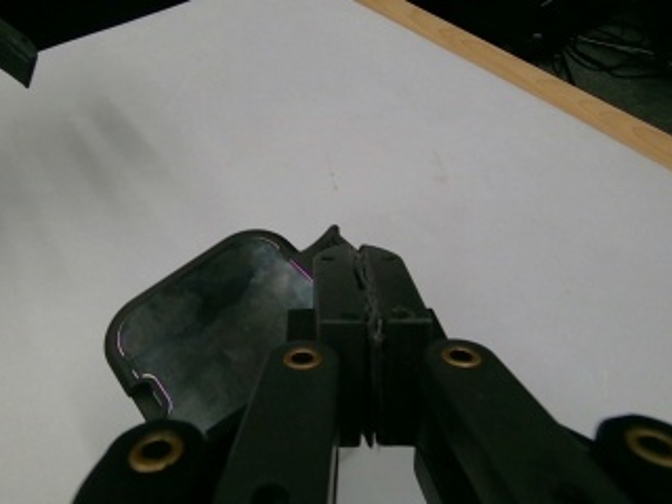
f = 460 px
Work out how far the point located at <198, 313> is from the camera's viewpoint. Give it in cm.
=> 15.0 cm
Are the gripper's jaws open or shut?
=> The gripper's jaws are shut.
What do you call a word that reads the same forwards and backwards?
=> It is called a palindrome.
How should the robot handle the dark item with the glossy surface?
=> It should hold it gently by its edges so the glossy surface doesn't get scratched.
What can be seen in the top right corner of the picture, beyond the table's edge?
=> There are some dark cables in a shadowy area beyond the table.
